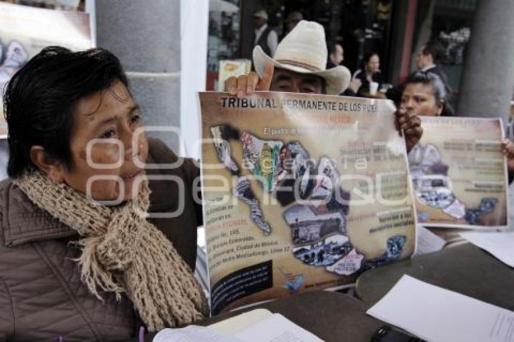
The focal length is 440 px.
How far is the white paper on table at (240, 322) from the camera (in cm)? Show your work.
Opposite edges: (217, 330), (271, 312)
Physical size ~ 15.2 cm
Size in the image = sqrt((271 - 217)**2 + (330 - 312)**2) = 57 px
Depth = focal length * physical size / size in the image = 440 * 15.2 / 57 = 117.3 cm
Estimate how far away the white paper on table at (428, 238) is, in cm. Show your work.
Opposite edges: (416, 242), (446, 242)
Physical size ~ 13.1 cm
Size in the image = 446 - 416 = 30 px
Depth = focal length * physical size / size in the image = 440 * 13.1 / 30 = 192.1 cm
